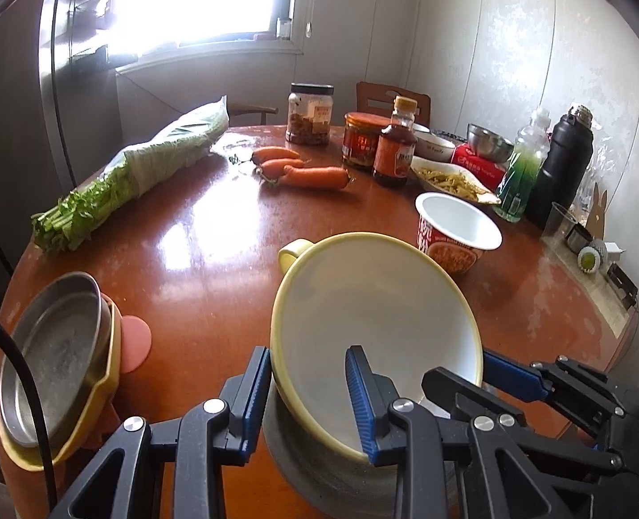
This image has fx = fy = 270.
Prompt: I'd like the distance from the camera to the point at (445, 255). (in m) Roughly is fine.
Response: 0.27

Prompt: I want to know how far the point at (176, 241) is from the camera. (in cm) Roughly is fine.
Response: 28

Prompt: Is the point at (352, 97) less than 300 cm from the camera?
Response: yes

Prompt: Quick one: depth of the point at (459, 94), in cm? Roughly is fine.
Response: 99

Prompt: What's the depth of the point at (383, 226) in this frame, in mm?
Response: 341

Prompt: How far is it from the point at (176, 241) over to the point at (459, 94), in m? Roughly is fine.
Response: 1.34

